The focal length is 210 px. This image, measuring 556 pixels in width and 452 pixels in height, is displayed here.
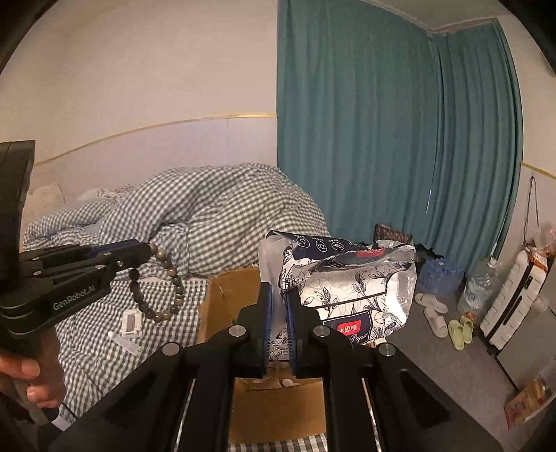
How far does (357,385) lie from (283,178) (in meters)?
0.863

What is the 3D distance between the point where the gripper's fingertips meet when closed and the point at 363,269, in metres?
0.065

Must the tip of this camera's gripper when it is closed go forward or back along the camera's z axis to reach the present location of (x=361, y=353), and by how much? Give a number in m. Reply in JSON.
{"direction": "back", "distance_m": 0.059}

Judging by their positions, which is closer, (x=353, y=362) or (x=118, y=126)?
(x=353, y=362)

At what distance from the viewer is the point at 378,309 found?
142 millimetres

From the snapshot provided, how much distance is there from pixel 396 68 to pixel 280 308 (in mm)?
2123

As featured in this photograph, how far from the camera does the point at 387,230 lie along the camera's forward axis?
1863 millimetres

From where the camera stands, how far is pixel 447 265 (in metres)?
1.330

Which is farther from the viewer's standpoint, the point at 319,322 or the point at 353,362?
the point at 319,322

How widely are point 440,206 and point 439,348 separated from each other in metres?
1.441

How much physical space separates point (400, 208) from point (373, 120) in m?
0.887

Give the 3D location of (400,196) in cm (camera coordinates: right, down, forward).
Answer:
(117.0, -35.5, 179.4)

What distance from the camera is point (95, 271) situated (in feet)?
0.312

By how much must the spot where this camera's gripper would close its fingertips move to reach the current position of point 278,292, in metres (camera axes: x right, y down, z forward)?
(-0.001, 0.000, 0.001)

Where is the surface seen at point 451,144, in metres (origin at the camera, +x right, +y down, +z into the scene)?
(1.666, -0.860, 1.428)

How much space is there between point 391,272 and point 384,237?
1.928 metres

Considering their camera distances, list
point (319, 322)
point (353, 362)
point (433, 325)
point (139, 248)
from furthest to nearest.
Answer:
point (433, 325) → point (139, 248) → point (319, 322) → point (353, 362)

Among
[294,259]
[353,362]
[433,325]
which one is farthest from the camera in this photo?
[433,325]

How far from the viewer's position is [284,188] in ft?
2.582

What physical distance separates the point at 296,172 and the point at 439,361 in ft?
5.354

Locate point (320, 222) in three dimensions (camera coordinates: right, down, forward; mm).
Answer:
(168, -44, 834)

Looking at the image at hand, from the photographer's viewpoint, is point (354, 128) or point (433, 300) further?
point (354, 128)

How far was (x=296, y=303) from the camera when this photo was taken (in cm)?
10.5

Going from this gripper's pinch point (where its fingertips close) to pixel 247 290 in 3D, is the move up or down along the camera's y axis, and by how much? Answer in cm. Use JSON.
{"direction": "down", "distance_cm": 9.2}

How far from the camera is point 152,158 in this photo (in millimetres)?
1286

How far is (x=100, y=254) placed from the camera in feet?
0.398

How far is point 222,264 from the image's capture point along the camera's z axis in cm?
62.7
